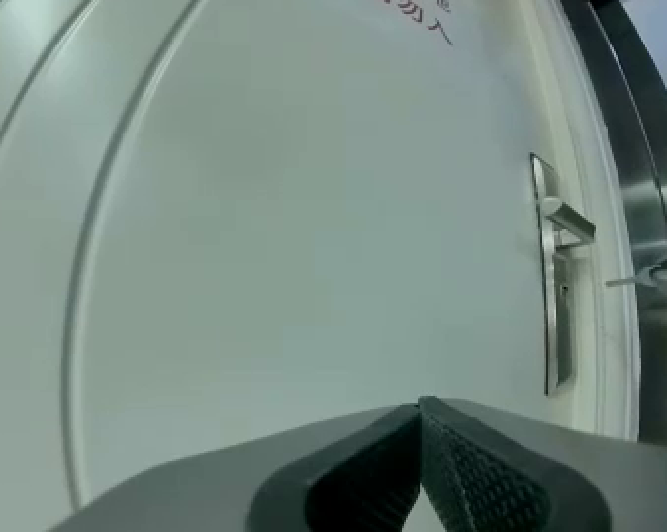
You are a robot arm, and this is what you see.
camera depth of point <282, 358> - 18.1 centimetres.
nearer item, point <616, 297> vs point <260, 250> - Point <260, 250>.
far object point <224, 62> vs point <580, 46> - Point <580, 46>.
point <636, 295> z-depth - 43.1 centimetres.
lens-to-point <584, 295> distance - 32.4 centimetres.
